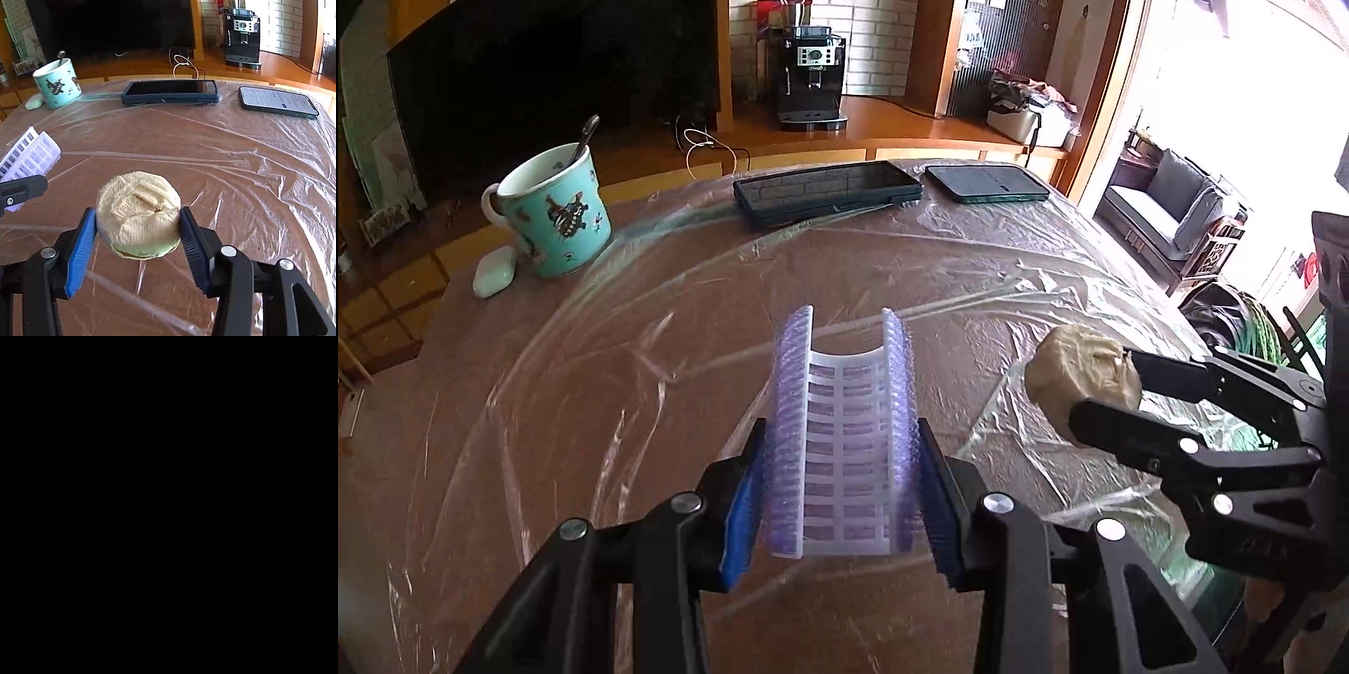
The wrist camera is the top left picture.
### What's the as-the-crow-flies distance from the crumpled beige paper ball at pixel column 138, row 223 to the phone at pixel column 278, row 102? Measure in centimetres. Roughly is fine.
About 31 cm

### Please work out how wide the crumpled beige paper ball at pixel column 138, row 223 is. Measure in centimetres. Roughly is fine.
About 5 cm

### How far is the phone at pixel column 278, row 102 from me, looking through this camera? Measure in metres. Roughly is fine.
About 0.26 m

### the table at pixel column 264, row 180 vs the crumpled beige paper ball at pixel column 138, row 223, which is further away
The table

